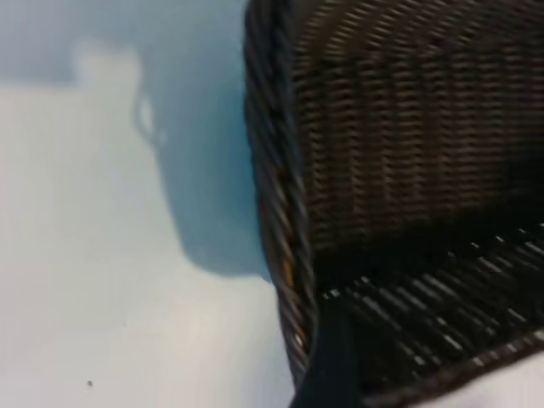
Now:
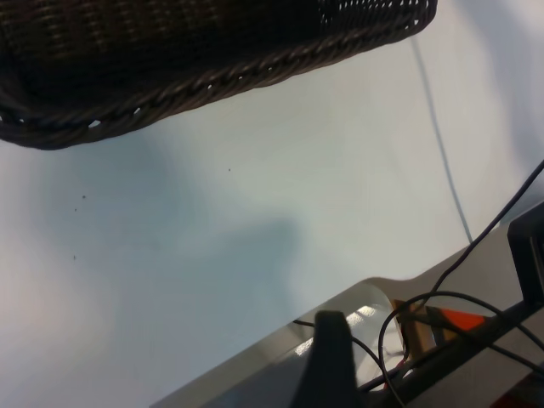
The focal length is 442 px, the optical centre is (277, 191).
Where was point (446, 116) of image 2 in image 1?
out of view
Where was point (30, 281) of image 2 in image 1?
out of view
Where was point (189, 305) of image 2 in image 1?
out of view
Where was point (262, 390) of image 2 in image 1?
out of view
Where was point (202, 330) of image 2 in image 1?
out of view
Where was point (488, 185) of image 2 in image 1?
out of view
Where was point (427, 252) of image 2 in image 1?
out of view
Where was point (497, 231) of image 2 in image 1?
out of view
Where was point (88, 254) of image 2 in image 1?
out of view
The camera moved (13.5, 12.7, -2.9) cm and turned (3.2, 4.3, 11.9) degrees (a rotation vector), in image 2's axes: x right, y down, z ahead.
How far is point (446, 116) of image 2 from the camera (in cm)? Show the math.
In image 1: out of view, so can't triangulate
Depth ≈ 38.4 cm
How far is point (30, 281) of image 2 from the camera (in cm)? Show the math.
In image 1: out of view, so can't triangulate
Depth ≈ 23.9 cm
